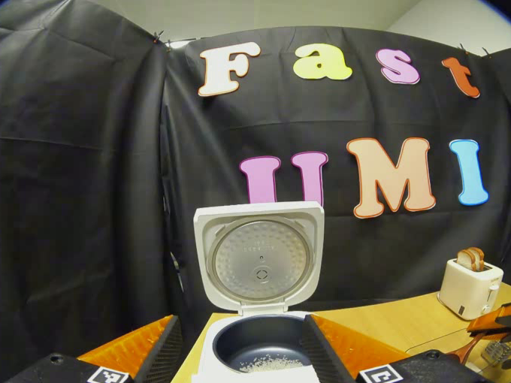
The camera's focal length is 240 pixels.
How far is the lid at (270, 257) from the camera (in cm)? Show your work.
Actual size ≈ 22.5 cm
Opposite edges: (199, 262), (321, 254)
Apparent size = sqrt((321 - 199)^2 + (262 - 254)^2) = 122 px
Depth = focal length * actual size / apparent size = 240 * 22.5 / 122 = 44.3 cm
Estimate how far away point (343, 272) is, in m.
0.755
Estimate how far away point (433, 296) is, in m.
0.583
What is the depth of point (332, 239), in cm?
75.1
